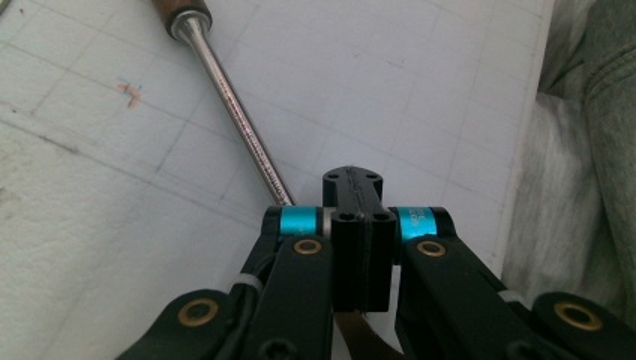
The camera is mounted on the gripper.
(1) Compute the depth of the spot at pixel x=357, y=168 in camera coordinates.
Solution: 10 centimetres
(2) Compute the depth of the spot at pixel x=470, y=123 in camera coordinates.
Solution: 13 centimetres
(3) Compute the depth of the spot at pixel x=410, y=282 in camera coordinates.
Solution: 7 centimetres
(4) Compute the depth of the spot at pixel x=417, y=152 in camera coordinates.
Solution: 12 centimetres
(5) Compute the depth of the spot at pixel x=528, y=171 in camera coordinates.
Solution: 20 centimetres
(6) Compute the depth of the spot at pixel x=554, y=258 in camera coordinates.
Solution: 19 centimetres
